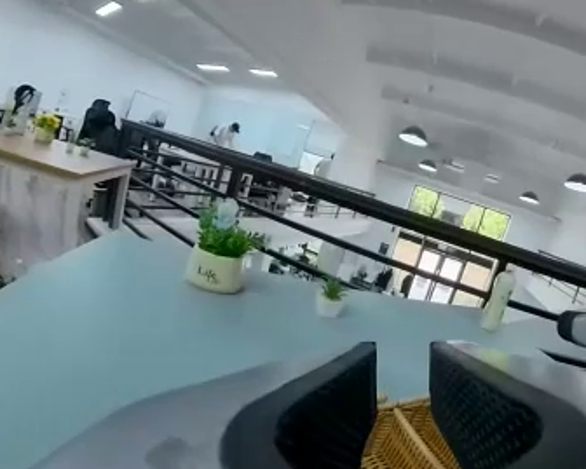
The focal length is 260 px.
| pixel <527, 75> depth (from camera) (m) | 2.440 |
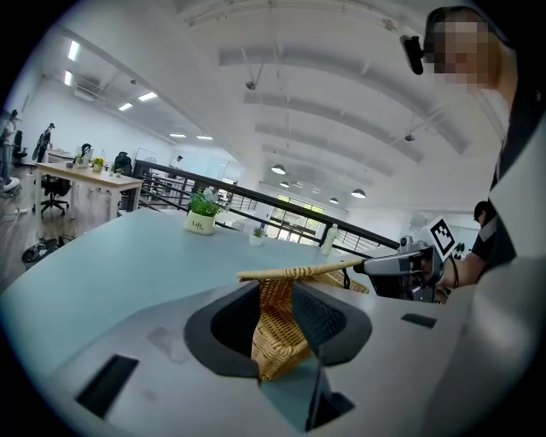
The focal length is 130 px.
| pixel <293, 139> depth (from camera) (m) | 4.254 |
